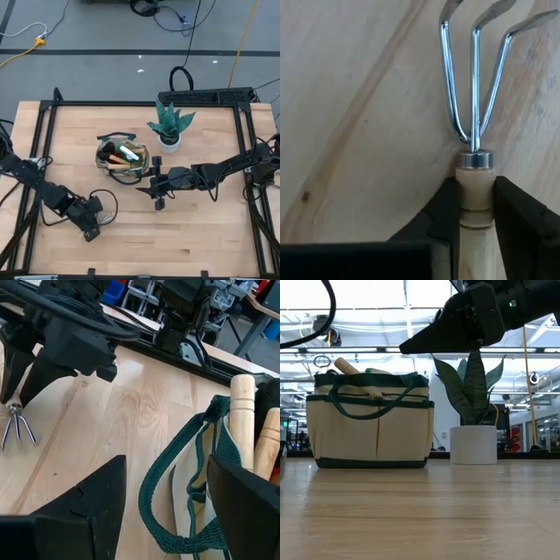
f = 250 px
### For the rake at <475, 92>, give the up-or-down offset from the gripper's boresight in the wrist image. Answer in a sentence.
Viewed through the wrist-mounted camera, the rake at <475, 92> is displaced vertically from the gripper's boresight by 41 mm up.

